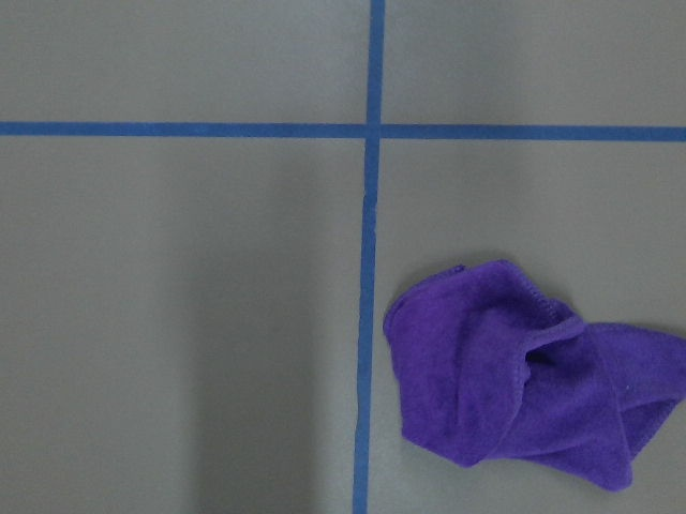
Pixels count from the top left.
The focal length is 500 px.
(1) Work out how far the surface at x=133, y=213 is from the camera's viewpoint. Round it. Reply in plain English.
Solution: In camera coordinates, the surface at x=133, y=213 has a depth of 35cm.
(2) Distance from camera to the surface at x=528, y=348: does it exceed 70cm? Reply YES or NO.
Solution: NO
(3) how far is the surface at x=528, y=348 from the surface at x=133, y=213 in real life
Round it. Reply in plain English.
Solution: Taking depth into account, the surface at x=133, y=213 and the surface at x=528, y=348 are 28cm apart.
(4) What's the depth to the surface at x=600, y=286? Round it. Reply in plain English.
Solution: Along the camera's viewing axis, the surface at x=600, y=286 is 33cm out.
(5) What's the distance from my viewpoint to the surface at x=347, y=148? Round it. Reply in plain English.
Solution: The surface at x=347, y=148 sits 34cm from the camera.
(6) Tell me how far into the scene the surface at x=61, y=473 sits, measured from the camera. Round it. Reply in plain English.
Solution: Relative to the camera, the surface at x=61, y=473 sits at a depth of 35cm.
